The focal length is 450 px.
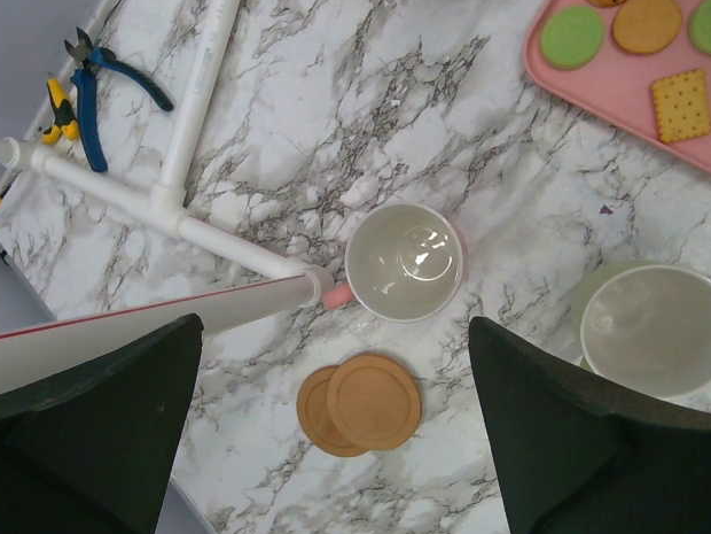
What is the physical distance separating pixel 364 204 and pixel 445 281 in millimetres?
105

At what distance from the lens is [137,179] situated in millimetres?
496

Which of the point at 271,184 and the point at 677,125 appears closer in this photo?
the point at 677,125

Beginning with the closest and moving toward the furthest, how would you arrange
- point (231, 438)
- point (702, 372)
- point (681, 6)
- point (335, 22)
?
point (702, 372) → point (681, 6) → point (335, 22) → point (231, 438)

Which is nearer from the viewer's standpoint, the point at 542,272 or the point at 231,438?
the point at 542,272

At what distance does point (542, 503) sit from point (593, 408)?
0.030 metres

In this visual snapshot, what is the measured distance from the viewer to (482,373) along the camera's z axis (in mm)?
134

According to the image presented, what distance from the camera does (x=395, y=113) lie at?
1.312 feet

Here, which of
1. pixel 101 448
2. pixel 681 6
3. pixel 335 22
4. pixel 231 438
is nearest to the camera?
pixel 101 448

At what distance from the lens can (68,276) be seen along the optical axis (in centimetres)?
54.0

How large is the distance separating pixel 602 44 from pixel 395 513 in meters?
0.445

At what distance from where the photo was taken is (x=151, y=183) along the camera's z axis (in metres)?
0.489

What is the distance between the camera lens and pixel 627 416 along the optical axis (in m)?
0.068

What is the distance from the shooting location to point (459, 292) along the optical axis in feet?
1.294

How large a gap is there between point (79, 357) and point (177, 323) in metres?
0.063

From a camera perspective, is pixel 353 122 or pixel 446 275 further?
pixel 353 122

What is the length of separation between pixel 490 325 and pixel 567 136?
287mm

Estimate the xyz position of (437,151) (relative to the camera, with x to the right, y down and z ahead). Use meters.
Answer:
(0.071, -0.101, 0.391)

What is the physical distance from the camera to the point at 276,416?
46.3cm

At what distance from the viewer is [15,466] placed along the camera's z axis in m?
0.067

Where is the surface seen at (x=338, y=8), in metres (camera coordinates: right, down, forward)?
(-0.015, -0.235, 0.408)

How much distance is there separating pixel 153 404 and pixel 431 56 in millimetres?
367

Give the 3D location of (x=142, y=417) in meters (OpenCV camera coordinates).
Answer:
(-0.051, 0.036, 0.107)
